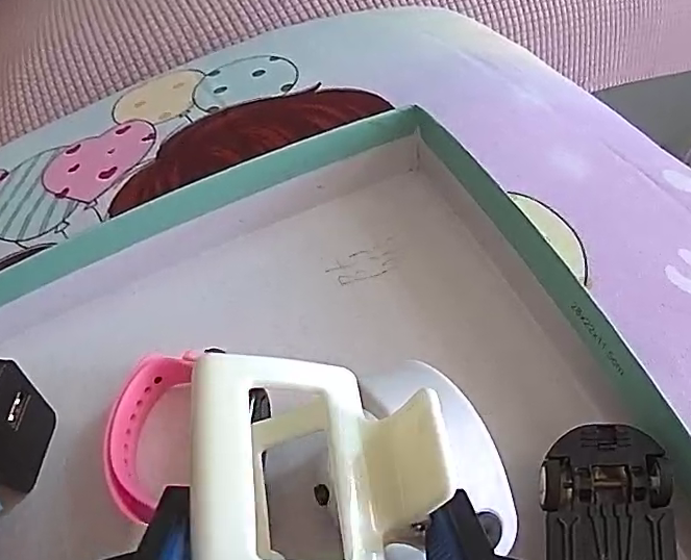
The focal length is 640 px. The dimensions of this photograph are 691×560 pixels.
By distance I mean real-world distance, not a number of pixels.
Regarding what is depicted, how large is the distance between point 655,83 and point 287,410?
0.640m

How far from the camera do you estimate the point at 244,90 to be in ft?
1.049

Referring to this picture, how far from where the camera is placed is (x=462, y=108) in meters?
0.285

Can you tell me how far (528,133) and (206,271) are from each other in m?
0.149

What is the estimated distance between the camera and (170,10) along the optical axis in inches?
17.00

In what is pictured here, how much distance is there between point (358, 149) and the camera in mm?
239

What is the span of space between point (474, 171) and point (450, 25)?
0.188m

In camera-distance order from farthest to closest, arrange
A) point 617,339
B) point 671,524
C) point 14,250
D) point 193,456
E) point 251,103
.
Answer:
point 251,103, point 14,250, point 617,339, point 671,524, point 193,456

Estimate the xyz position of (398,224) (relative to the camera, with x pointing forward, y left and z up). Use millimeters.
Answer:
(238, -20, 21)

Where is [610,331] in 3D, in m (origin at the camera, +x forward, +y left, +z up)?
(0.169, -0.074, -0.013)

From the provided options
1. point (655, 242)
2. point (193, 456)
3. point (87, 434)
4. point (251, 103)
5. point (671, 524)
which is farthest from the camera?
point (251, 103)

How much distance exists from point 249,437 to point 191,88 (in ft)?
0.886

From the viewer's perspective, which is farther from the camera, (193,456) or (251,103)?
(251,103)

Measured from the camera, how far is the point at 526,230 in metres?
0.196

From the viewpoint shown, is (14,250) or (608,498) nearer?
(608,498)

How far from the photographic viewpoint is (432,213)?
23.9 centimetres

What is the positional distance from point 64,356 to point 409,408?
0.155m

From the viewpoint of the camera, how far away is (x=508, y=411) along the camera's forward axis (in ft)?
0.606

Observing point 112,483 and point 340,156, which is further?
point 340,156

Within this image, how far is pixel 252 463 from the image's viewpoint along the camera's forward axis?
0.108 metres

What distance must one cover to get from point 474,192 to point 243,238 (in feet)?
0.289

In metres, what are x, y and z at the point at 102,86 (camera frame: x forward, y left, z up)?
(0.411, 0.166, 0.137)

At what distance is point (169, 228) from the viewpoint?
0.230m
